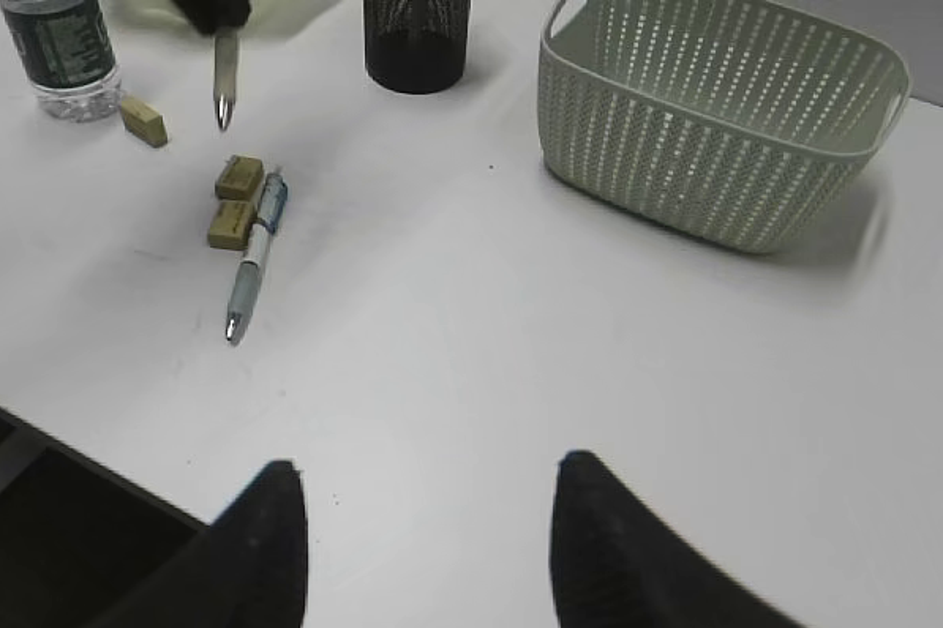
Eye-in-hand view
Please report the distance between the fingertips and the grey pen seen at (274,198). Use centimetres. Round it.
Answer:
about 40 cm
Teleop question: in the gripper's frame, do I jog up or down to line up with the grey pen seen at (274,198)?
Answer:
down
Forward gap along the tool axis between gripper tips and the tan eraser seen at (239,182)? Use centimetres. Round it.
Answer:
about 39 cm
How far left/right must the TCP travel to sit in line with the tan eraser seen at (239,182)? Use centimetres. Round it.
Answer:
left 11 cm
